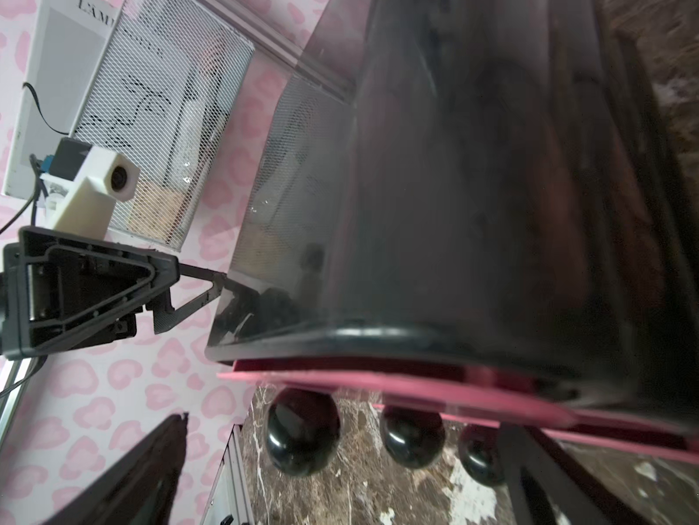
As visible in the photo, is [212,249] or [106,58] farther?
[212,249]

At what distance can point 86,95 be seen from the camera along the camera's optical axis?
0.367 metres

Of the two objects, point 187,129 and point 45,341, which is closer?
point 45,341

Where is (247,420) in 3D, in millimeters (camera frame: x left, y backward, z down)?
(215, -593, 305)

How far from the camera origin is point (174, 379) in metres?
0.577

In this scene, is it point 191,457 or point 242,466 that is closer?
point 191,457

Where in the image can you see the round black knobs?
(412, 435)

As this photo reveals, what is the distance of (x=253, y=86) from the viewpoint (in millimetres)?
583

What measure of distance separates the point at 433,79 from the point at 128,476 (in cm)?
11.1

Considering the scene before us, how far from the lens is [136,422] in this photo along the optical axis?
553 mm

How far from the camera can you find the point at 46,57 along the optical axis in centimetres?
33.7

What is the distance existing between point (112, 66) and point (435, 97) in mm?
518

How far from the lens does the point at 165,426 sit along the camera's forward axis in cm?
8.4

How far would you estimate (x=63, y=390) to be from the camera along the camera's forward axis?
49.1 centimetres

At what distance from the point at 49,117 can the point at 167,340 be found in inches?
15.29

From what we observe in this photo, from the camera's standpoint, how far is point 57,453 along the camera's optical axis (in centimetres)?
49.7

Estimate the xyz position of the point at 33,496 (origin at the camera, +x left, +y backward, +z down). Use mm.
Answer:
(574, -485, 395)

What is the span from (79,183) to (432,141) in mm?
257
